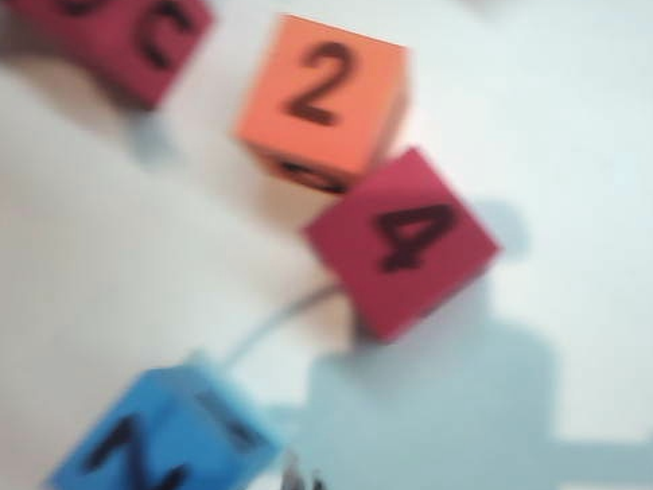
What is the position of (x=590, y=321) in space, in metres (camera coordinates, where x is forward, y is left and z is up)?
(0.238, -0.105, -0.030)

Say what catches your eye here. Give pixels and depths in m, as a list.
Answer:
- orange block (322, 98): 0.223 m
- red block (403, 240): 0.208 m
- blue block (160, 469): 0.205 m

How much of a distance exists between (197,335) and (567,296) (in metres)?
0.155

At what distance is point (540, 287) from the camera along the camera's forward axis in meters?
0.244

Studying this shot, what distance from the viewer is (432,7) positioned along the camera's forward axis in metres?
0.277

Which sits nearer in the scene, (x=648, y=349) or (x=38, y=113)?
(x=648, y=349)

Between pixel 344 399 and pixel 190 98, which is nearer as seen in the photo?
pixel 344 399

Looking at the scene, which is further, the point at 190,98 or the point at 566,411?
the point at 190,98

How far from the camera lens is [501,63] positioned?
0.266m

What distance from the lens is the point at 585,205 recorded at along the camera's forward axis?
0.248 metres

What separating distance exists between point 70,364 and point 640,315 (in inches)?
9.38

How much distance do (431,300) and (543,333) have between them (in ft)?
0.218

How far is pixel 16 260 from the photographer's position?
0.940 feet

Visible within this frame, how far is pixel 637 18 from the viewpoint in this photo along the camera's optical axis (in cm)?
26.0

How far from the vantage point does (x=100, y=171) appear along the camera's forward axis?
0.947ft

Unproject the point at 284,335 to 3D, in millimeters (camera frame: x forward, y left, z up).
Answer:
(258, 18, -38)

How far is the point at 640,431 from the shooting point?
22.7 centimetres

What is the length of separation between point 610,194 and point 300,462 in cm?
16.7
